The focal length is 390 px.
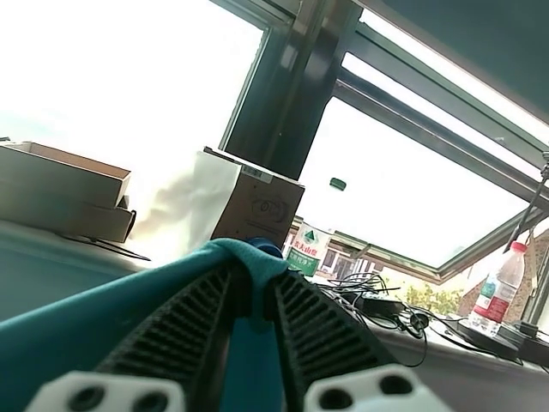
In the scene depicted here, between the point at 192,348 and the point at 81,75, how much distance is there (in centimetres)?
75.3

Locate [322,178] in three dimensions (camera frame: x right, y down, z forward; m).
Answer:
(0.141, -0.060, 1.053)

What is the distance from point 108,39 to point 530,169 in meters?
1.164

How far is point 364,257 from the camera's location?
123.2 cm

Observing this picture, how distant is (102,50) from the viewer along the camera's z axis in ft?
2.353

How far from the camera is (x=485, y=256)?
1346 mm

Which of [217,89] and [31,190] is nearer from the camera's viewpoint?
[31,190]

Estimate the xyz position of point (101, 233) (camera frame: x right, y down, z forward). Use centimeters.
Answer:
(-24.6, 4.8, 56.9)

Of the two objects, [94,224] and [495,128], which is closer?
[94,224]

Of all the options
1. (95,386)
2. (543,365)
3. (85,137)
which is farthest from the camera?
(543,365)

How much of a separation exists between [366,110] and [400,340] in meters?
0.538

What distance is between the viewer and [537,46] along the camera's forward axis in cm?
79.0

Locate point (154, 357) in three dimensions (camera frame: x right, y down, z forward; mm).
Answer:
(-26, 35, 88)

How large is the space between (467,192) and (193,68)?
91.1 centimetres

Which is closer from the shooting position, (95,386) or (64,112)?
(95,386)

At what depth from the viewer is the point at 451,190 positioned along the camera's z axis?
1.193 m

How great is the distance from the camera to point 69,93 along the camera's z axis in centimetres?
71.6

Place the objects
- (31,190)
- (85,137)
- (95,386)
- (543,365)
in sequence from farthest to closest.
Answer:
(543,365) → (85,137) → (31,190) → (95,386)

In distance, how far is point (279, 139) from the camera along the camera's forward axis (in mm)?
764

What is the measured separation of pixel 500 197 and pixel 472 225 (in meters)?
0.126

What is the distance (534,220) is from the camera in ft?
3.798

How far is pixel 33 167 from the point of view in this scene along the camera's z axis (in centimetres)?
52.7

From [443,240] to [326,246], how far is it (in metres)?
0.641
